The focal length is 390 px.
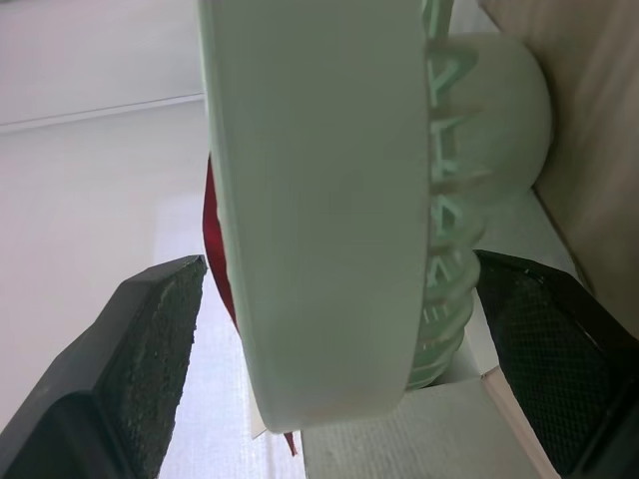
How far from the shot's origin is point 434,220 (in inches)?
2.57

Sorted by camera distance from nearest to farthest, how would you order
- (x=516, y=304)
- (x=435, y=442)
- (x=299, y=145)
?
(x=299, y=145) < (x=516, y=304) < (x=435, y=442)

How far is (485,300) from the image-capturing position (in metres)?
0.094

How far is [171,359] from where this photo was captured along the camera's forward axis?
3.04 inches

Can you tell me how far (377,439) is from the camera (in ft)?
0.498

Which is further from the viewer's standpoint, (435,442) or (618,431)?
(435,442)

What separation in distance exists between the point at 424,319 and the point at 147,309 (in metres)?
0.049

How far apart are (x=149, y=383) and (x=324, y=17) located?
0.212 feet

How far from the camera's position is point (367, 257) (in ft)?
0.200

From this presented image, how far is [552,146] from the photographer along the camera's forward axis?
4.09 inches

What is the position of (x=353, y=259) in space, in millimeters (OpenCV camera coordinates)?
(5, 3, 60)

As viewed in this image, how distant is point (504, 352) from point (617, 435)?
0.094ft

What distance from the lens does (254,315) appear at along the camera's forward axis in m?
0.061

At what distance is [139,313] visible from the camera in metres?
0.067

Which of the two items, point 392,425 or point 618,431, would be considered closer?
point 618,431

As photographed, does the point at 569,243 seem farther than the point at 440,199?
Yes

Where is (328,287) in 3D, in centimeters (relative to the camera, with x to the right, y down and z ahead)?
(0.1, 0.8, 6.1)

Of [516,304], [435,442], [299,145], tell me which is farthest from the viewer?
[435,442]

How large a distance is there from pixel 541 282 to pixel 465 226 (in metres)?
0.021

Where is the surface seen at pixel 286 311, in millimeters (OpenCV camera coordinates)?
(-6, 12, 62)

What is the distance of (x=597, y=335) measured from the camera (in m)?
0.062
